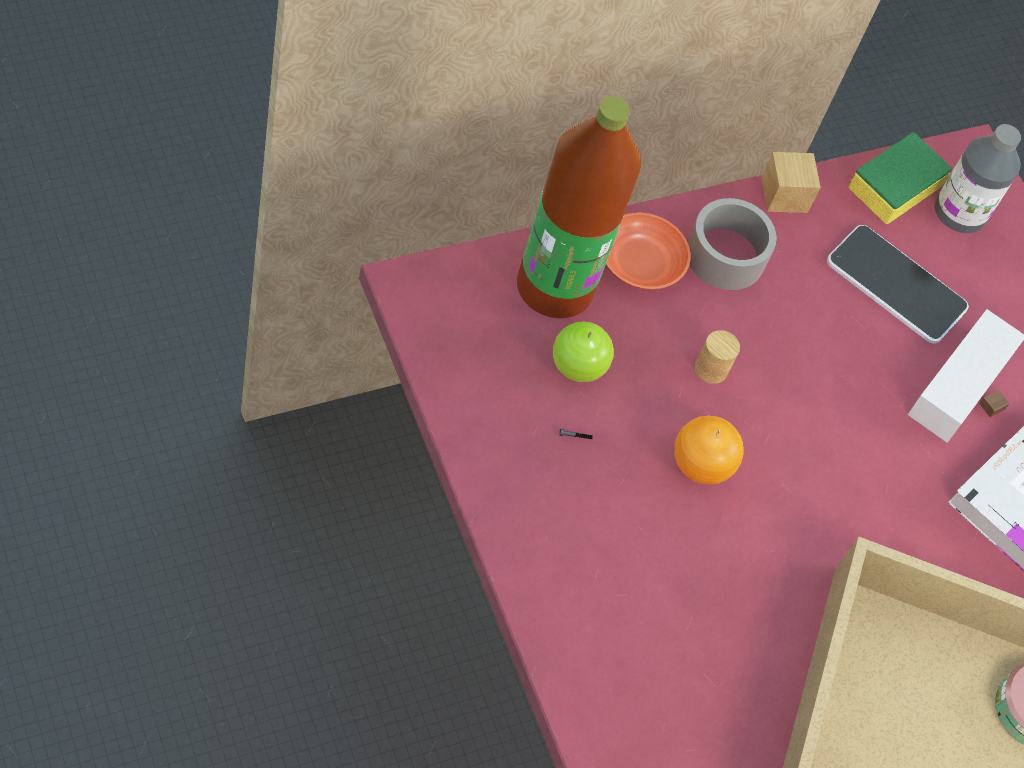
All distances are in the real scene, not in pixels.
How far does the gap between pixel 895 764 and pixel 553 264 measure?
0.62 meters

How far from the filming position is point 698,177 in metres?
2.76

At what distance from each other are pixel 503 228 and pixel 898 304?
0.69m

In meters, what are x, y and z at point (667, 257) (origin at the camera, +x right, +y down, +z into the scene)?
(0.176, -0.143, 2.159)

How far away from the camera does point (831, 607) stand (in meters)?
1.94

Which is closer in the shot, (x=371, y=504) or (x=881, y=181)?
(x=881, y=181)

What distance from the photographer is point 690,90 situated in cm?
254.9

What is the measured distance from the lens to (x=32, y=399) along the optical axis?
2.84 metres

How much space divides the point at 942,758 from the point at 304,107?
103.8 cm

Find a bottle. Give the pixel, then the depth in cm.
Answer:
(979, 180), 217.6 cm

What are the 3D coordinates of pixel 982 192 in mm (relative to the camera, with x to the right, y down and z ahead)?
(538, -219, 2189)

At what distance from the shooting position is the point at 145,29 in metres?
3.23

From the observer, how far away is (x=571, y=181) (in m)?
1.90

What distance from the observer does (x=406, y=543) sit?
111.14 inches

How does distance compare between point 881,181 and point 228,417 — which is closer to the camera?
point 881,181

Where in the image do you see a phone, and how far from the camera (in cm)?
(897, 283), 219.1 cm

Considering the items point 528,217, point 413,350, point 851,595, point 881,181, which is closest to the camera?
point 851,595

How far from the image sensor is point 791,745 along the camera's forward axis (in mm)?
1870

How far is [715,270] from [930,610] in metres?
0.44
